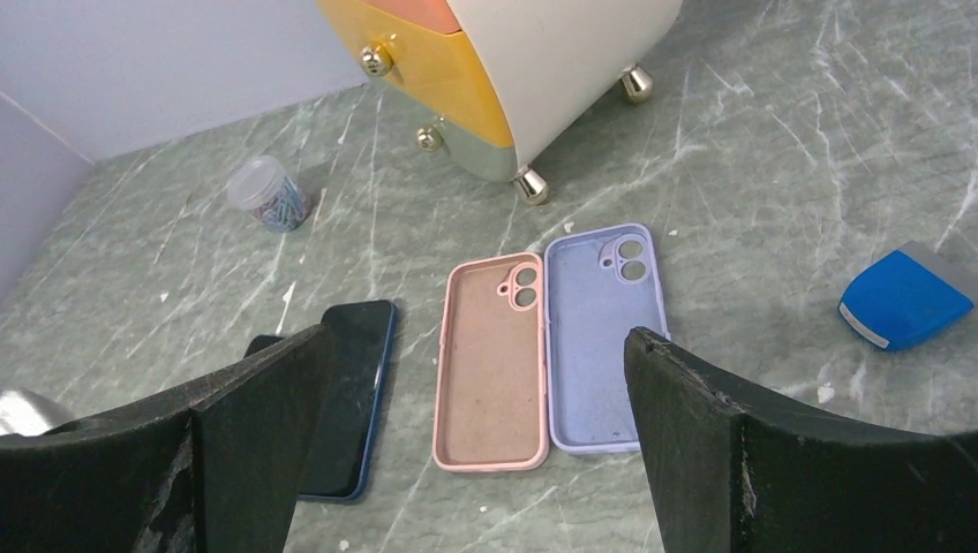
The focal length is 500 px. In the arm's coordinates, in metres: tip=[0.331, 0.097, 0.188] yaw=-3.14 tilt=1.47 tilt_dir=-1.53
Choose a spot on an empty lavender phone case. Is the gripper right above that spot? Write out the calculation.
Empty lavender phone case: pixel (603, 334)
Where the gripper would land: (605, 467)
Error right in the image ~ 0.009 m
Error up in the image ~ 0.081 m
Image right, in the arm's axes = (cos(yaw), sin(yaw)) = (cos(-3.14), sin(-3.14)) = (-1.000, -0.002)
Image up, in the arm's axes = (-sin(yaw), cos(yaw)) = (0.002, -1.000)
Move = error right * image right + error up * image up = 0.009 * (-1.000, -0.002) + 0.081 * (0.002, -1.000) = (-0.009, -0.081) m
Goal = tip + move = (0.331, 0.097) + (-0.009, -0.081) = (0.322, 0.016) m
Length of the move = sqrt((-0.009)**2 + (-0.081)**2) = 0.081 m
Lined up (within 0.02 m)? 0.081 >= 0.02, so no
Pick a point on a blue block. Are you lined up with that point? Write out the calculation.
Blue block: pixel (904, 300)
Where the gripper would land: (605, 467)
Error right in the image ~ 0.167 m
Error up in the image ~ 0.065 m
Image right, in the arm's axes = (cos(yaw), sin(yaw)) = (cos(-3.14), sin(-3.14)) = (-1.000, -0.002)
Image up, in the arm's axes = (-sin(yaw), cos(yaw)) = (0.002, -1.000)
Move = error right * image right + error up * image up = 0.167 * (-1.000, -0.002) + 0.065 * (0.002, -1.000) = (-0.167, -0.065) m
Goal = tip + move = (0.331, 0.097) + (-0.167, -0.065) = (0.164, 0.032) m
Length of the move = sqrt((-0.167)**2 + (-0.065)**2) = 0.179 m
Lined up (within 0.02 m)? 0.179 >= 0.02, so no
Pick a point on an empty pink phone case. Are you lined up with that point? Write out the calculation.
Empty pink phone case: pixel (489, 363)
Where the gripper would land: (605, 467)
Error right in the image ~ -0.071 m
Error up in the image ~ 0.073 m
Image right, in the arm's axes = (cos(yaw), sin(yaw)) = (cos(-3.14), sin(-3.14)) = (-1.000, -0.002)
Image up, in the arm's axes = (-sin(yaw), cos(yaw)) = (0.002, -1.000)
Move = error right * image right + error up * image up = -0.071 * (-1.000, -0.002) + 0.073 * (0.002, -1.000) = (0.071, -0.073) m
Goal = tip + move = (0.331, 0.097) + (0.071, -0.073) = (0.402, 0.024) m
Length of the move = sqrt(0.071**2 + (-0.073)**2) = 0.102 m
Lined up (within 0.02 m)? 0.102 >= 0.02, so no
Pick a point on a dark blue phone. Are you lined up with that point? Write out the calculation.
Dark blue phone: pixel (347, 393)
Where the gripper would land: (605, 467)
Error right in the image ~ -0.180 m
Error up in the image ~ 0.063 m
Image right, in the arm's axes = (cos(yaw), sin(yaw)) = (cos(-3.14), sin(-3.14)) = (-1.000, -0.002)
Image up, in the arm's axes = (-sin(yaw), cos(yaw)) = (0.002, -1.000)
Move = error right * image right + error up * image up = -0.180 * (-1.000, -0.002) + 0.063 * (0.002, -1.000) = (0.180, -0.063) m
Goal = tip + move = (0.331, 0.097) + (0.180, -0.063) = (0.511, 0.034) m
Length of the move = sqrt(0.180**2 + (-0.063)**2) = 0.191 m
Lined up (within 0.02 m)? 0.191 >= 0.02, so no
